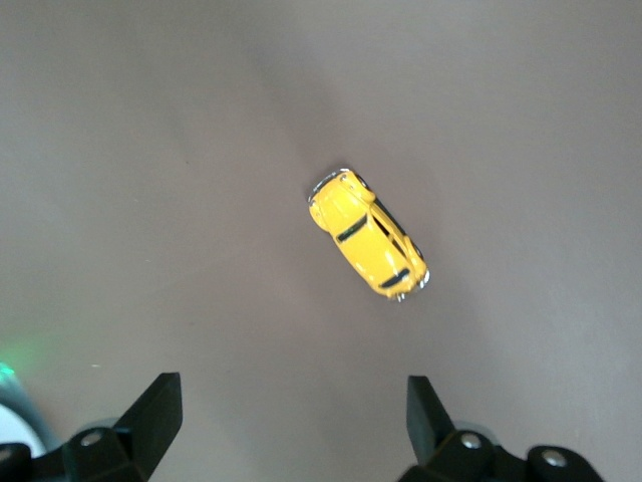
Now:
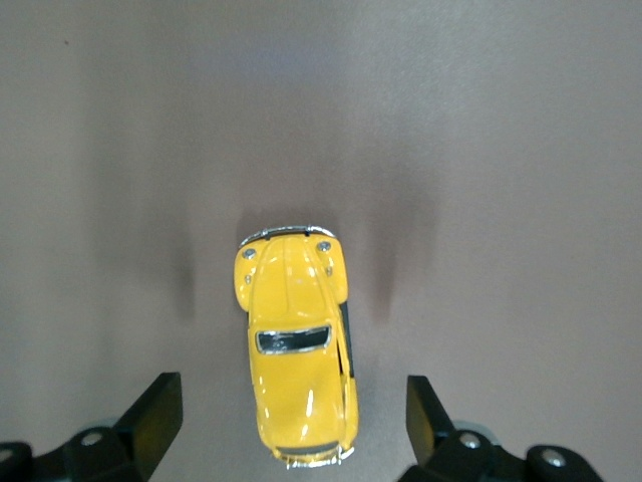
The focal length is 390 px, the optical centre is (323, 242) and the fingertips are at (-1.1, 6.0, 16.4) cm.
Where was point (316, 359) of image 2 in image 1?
[367, 232]
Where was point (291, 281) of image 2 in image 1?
[337, 204]
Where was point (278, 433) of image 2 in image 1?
[373, 275]
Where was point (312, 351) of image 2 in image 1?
[362, 229]
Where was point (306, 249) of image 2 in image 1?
[337, 185]
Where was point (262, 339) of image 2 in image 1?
[339, 238]
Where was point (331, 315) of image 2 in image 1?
[364, 208]
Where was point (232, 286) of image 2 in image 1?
[314, 222]
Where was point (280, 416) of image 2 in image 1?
[368, 267]
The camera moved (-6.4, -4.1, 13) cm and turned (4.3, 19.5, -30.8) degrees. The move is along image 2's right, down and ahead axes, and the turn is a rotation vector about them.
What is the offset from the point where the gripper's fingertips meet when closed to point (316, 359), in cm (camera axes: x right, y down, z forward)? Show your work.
In image 1: (367, 232)
Lens distortion: small
Without the rotation = (367, 232) rotated by (-4.3, -19.5, 30.8) degrees = (230, 249)
Shift in y = 249 - 359 = -110 px
Pixels from centre = 249 - 242 = 7 px
Depth = (focal length * move down - pixels from centre * move ahead) / shift = (390 * (-4.1) - 7 * 13) / (-110) = (-1599 - 91) / (-110) = -1690 / (-110) = 15.4 cm
Right of the camera = (x - centre x) * depth / focal length = (316 - 323) * 15.4 / 390 = -0.3 cm
Down from the camera = (y - centre y) * depth / focal length = (359 - 242) * 15.4 / 390 = 4.6 cm
Offset = (right, down, depth) - fingertips = (-0.3, 4.6, 15.4) - (-1.1, 6.0, 16.4) = (0.8, -1.4, -1.0) cm
Between the fingers? maybe
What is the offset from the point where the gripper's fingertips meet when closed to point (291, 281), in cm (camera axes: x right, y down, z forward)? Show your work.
In image 1: (337, 204)
Lens distortion: small
Without the rotation = (337, 204) rotated by (-4.3, -19.5, 30.8) degrees = (218, 208)
Shift in x = 218 - 291 = -73 px
Pixels from centre = 218 - 323 = -105 px
Depth = (focal length * move right - pixels from centre * move ahead) / shift = (390 * (-6.4) - (-105) * 13) / (-73) = (-2496 - (-1365)) / (-73) = -1131 / (-73) = 15.5 cm
Right of the camera = (x - centre x) * depth / focal length = (291 - 323) * 15.5 / 390 = -1.3 cm
Down from the camera = (y - centre y) * depth / focal length = (281 - 242) * 15.5 / 390 = 1.6 cm
Offset = (right, down, depth) - fingertips = (-1.3, 1.6, 15.5) - (-1.1, 6.0, 16.4) = (-0.2, -4.4, -0.9) cm
Between the fingers? no
